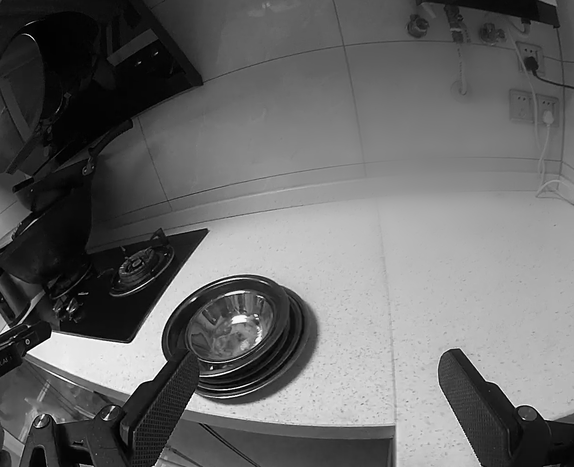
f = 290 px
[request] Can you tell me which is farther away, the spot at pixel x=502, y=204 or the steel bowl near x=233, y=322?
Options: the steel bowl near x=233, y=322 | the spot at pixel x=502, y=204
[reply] the spot at pixel x=502, y=204
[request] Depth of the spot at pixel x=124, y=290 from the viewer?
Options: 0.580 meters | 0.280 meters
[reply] 0.580 meters
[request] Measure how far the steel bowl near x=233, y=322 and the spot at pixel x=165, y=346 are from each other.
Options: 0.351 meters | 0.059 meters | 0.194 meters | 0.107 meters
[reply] 0.107 meters
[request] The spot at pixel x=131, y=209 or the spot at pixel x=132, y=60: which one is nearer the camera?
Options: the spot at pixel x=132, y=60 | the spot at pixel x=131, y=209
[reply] the spot at pixel x=132, y=60
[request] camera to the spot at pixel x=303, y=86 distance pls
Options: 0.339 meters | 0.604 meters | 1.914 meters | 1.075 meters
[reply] 0.604 meters
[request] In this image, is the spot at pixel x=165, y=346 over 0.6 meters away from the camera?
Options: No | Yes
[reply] No
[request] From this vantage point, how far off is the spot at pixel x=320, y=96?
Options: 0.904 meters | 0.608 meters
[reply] 0.608 meters
